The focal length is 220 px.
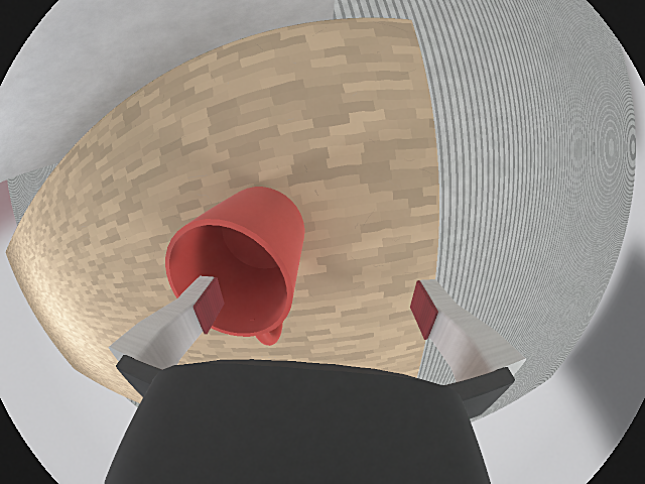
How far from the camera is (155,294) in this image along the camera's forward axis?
0.725ft

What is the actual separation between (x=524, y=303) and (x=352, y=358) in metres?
1.961

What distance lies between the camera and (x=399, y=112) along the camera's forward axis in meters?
0.147

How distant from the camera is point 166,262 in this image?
0.104 meters

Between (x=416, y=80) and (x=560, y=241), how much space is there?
6.679 feet

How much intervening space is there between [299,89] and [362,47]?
62mm

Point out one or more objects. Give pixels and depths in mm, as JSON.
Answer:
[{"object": "mug", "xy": [243, 260], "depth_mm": 195}]

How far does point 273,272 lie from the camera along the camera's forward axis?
18.8 cm

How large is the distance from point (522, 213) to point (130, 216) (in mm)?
1637

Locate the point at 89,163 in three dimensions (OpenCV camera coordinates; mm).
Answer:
(-282, -94, 150)

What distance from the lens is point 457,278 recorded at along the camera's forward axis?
3.728 ft

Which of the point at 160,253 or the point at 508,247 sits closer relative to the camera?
the point at 160,253

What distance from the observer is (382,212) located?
181mm

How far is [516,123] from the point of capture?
0.758m

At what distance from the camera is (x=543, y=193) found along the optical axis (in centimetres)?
90.3

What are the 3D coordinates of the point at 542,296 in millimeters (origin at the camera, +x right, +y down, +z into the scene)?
(1979, 494, 1259)

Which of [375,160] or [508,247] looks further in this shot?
[508,247]

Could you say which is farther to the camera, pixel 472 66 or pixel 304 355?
pixel 472 66
